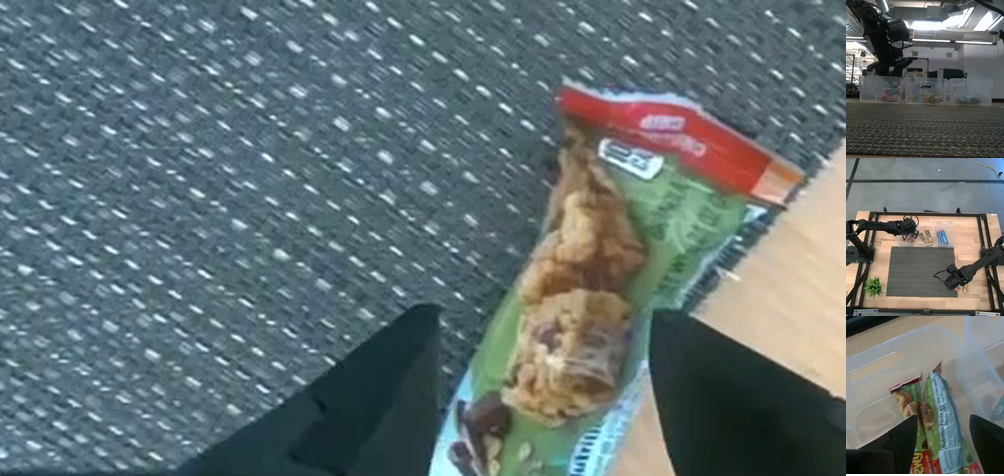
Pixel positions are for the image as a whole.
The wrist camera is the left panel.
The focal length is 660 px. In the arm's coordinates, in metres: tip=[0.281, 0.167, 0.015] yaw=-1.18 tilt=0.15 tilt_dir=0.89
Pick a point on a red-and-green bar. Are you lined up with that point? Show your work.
Red-and-green bar: at (596, 296)
Spot straight below the gripper: (551, 309)
Gap right in the picture ≈ 0.009 m
Gap up in the picture ≈ 0.003 m
Picture right, in the arm's axes = (cos(yaw), sin(yaw)) = (cos(-1.18), sin(-1.18)) = (0.381, -0.925)
Picture up, in the arm's axes = (-sin(yaw), cos(yaw)) = (0.925, 0.381)
Move = gap right × picture right + gap up × picture up = 0.009 × (0.381, -0.925) + 0.003 × (0.925, 0.381) = (0.006, -0.007) m
New position = tip + move = (0.281, 0.167) + (0.006, -0.007) = (0.287, 0.160) m
Distance to move = √(0.006² + (-0.007)²) = 0.009 m
Lined up (within 0.02 m)? 0.009 < 0.02, so yes
